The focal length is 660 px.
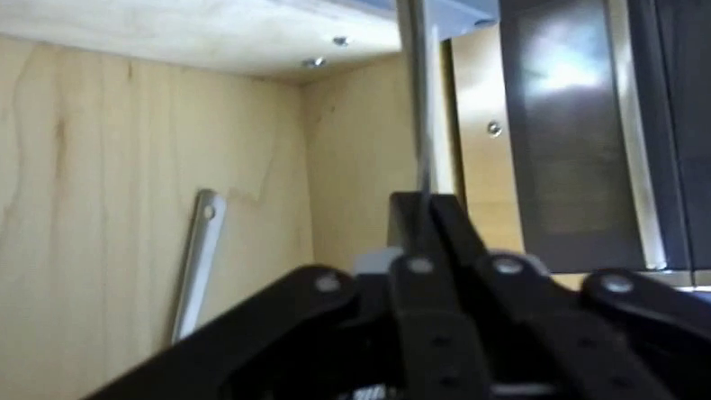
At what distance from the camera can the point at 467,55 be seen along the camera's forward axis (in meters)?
1.724

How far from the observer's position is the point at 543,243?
153.6cm

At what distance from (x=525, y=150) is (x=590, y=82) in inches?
8.22

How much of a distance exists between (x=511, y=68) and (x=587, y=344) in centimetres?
161.8

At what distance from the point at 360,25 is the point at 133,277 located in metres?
0.150

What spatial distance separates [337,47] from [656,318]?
0.756 ft

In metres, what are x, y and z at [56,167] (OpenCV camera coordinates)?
(-0.124, -0.013, 0.264)

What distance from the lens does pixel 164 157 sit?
1.000ft

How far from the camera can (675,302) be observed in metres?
0.120

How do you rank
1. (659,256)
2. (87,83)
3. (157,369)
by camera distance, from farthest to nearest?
1. (659,256)
2. (87,83)
3. (157,369)

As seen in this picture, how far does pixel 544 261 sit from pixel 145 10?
4.553 feet

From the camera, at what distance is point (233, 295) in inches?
12.85

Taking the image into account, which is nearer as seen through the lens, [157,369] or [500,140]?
[157,369]

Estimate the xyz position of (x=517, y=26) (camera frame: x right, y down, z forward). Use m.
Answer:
(0.396, -0.429, 1.648)

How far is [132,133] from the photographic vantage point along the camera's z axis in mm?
294

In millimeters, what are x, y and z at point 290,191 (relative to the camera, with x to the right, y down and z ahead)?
(-36, -5, 364)

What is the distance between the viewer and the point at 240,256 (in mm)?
332

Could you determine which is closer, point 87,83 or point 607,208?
point 87,83

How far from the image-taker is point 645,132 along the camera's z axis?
4.695 ft

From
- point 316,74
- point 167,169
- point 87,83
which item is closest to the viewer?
point 87,83

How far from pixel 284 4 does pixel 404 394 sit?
0.206 metres

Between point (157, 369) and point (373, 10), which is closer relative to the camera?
point (157, 369)

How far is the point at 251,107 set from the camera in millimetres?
350
